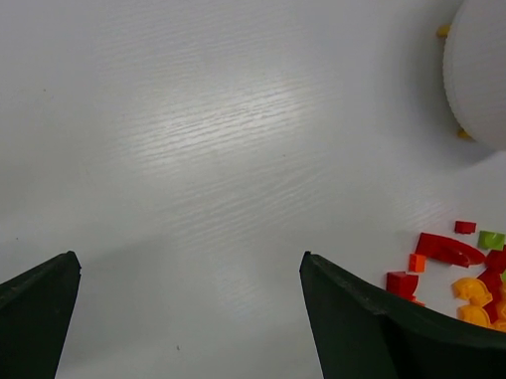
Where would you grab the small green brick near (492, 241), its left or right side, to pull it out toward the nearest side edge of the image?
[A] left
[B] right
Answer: [B] right
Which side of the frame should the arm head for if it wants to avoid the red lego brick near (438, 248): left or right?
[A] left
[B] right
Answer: [A] left
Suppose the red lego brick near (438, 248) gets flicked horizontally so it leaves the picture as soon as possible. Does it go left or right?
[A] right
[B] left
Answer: [A] right
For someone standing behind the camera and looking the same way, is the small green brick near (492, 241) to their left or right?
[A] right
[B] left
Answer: [A] right
